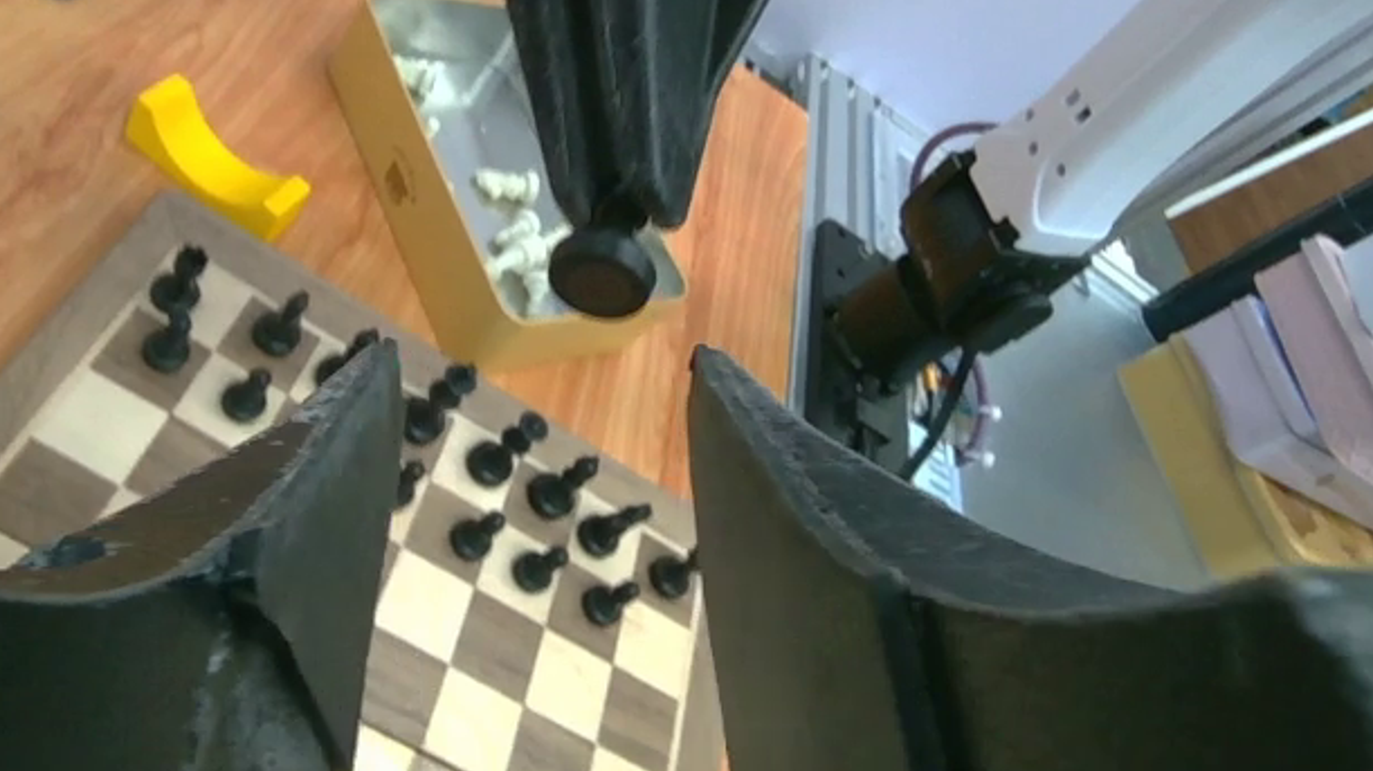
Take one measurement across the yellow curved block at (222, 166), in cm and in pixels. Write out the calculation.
True size ≈ 7.9 cm
Opposite edges: (139, 96), (288, 222)
Size in pixels = √((288 − 139)² + (222 − 96)²) = 195 px
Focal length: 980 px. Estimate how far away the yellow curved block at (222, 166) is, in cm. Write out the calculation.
Depth = focal length × true size ÷ size in pixels = 980 × 7.9 ÷ 195 = 39.7 cm
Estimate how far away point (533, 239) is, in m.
0.483
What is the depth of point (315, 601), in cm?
9.1
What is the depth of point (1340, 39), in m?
0.378
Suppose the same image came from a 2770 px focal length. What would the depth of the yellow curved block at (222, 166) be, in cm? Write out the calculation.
Depth = focal length × true size ÷ size in pixels = 2770 × 7.9 ÷ 195 = 112.2 cm
